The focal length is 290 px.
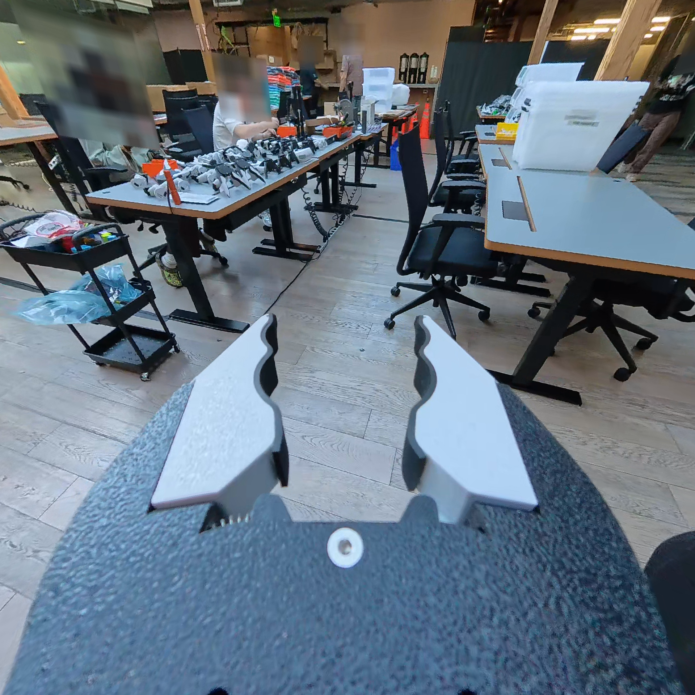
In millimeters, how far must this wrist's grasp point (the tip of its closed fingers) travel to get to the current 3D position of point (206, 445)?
96

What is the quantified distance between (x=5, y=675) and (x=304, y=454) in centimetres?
96.6

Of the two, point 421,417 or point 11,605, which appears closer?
point 421,417

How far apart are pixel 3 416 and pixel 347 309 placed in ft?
6.086

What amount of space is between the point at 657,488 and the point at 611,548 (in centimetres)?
168.5

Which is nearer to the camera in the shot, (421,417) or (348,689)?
(348,689)

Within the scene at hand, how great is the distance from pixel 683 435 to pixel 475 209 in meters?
1.943

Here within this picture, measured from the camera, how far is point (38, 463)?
1215 millimetres

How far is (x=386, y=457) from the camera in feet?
4.073

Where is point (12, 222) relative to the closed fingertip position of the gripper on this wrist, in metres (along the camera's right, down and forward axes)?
(-1.358, -0.492, 1.028)

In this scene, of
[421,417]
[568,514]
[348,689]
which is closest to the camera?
[348,689]

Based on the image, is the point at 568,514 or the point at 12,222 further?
the point at 12,222

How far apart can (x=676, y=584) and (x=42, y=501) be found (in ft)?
6.309

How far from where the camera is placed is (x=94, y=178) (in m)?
1.793

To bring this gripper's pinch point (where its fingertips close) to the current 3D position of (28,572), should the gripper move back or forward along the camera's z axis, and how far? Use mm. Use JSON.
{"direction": "forward", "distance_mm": 793}

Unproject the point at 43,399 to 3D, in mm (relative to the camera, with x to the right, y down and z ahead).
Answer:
(-1524, 260, 1461)

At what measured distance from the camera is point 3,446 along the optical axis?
1268 millimetres

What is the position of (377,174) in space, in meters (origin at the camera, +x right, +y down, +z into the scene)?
(0.497, -2.879, 4.857)

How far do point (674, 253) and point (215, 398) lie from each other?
1492 millimetres

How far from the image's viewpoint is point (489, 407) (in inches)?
3.29

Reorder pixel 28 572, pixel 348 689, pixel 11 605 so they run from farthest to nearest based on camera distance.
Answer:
1. pixel 28 572
2. pixel 11 605
3. pixel 348 689

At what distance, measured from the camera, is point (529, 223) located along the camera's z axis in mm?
1185

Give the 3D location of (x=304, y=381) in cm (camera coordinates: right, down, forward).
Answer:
(-23.0, 18.0, 155.1)

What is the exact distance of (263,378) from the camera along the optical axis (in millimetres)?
97

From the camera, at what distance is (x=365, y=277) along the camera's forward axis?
236.5 centimetres

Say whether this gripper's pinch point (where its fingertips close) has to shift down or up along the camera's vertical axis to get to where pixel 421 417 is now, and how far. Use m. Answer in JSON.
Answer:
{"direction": "down", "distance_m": 0.034}

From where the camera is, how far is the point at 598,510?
2.34 inches
